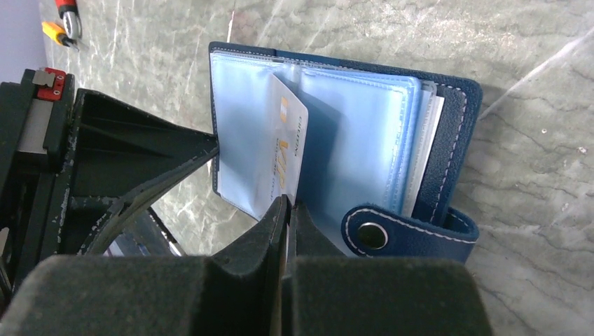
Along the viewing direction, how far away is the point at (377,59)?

12.3 cm.

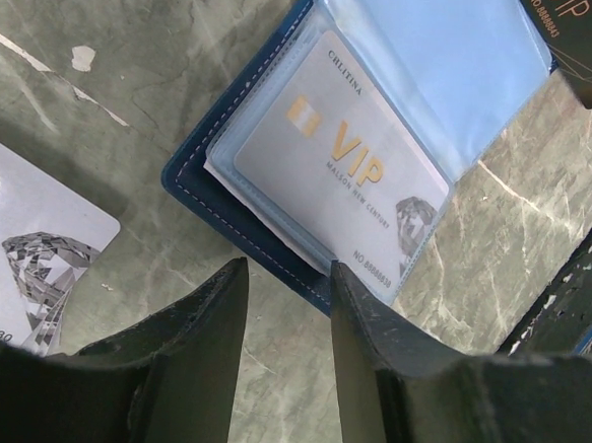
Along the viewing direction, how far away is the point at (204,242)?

15.9 cm.

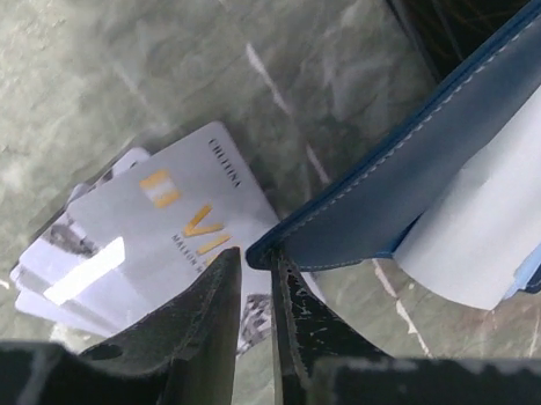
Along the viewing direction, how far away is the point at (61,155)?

15.4 cm.

